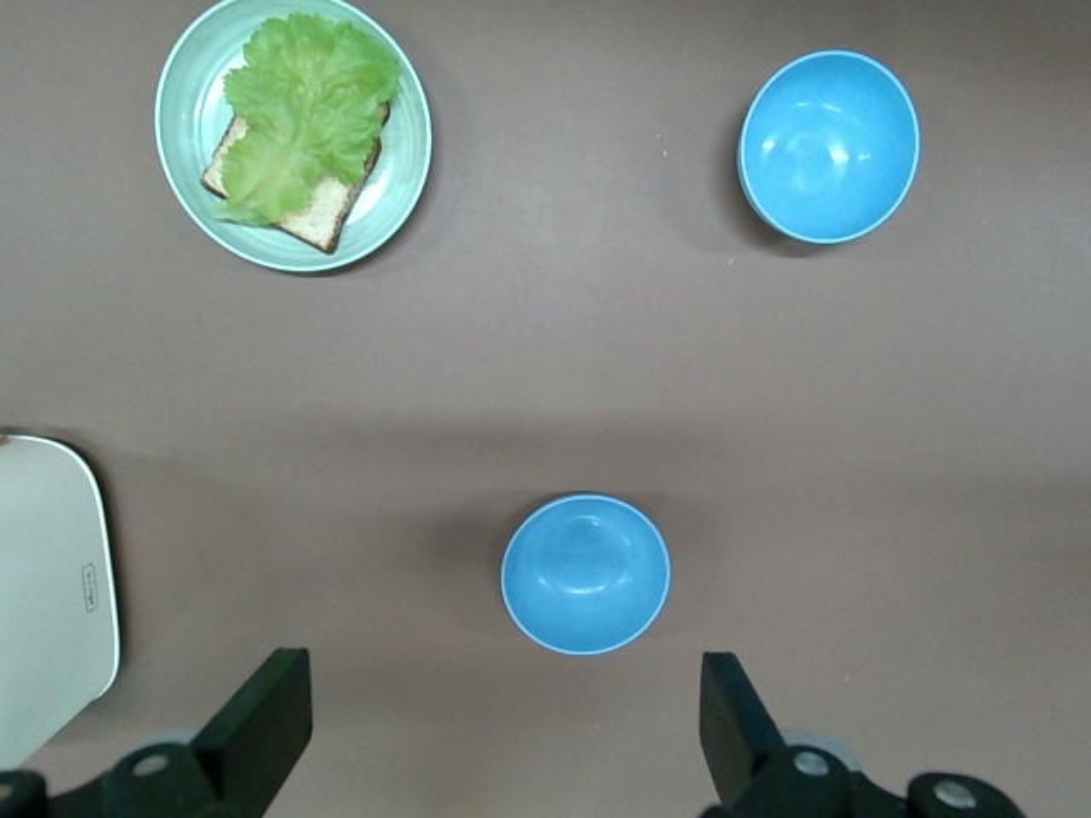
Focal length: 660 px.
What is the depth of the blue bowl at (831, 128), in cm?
47.0
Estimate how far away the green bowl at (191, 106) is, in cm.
47.9
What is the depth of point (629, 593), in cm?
55.3
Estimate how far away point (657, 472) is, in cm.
56.4
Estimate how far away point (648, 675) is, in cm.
59.6
